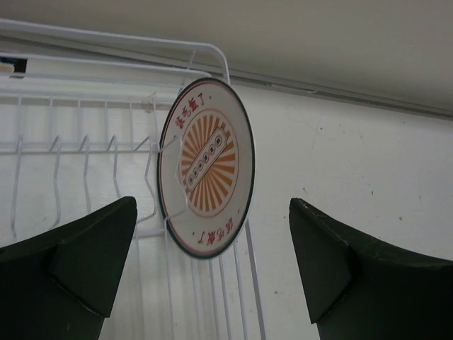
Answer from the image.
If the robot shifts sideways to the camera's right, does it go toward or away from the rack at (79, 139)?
away from
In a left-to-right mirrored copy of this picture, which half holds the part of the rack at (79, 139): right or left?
right
